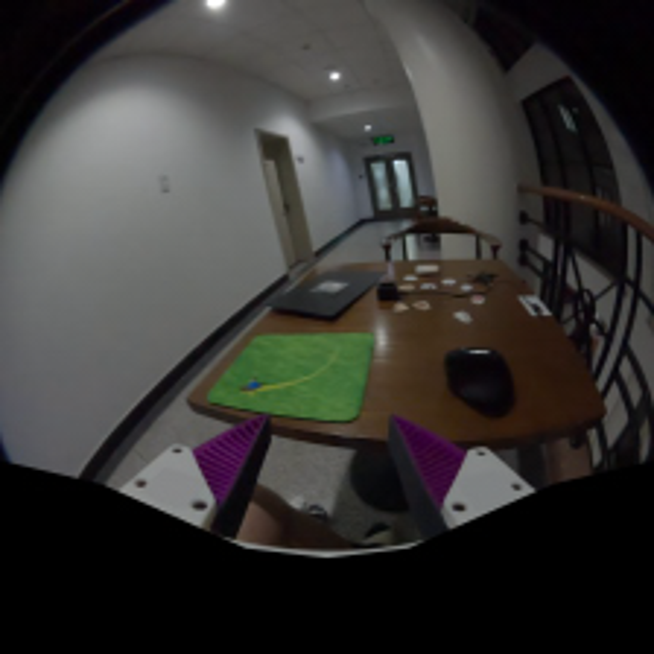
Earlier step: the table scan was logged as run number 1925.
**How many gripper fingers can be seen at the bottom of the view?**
Two fingers

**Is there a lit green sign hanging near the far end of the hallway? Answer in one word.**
Yes

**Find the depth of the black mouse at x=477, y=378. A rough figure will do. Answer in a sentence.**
The picture puts the black mouse at x=477, y=378 at a depth of 27 cm.

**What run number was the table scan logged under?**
Run number 1925

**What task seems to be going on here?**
The gripper seems to be about to handle or move something on the table.

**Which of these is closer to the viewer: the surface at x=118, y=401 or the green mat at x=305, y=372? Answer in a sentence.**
Comparing the surface at x=118, y=401 and the green mat at x=305, y=372, the smaller distance from the camera belongs to the green mat at x=305, y=372.

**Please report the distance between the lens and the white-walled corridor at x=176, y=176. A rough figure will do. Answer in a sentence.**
In this image, the depth of the white-walled corridor at x=176, y=176 is roughly 148 cm.

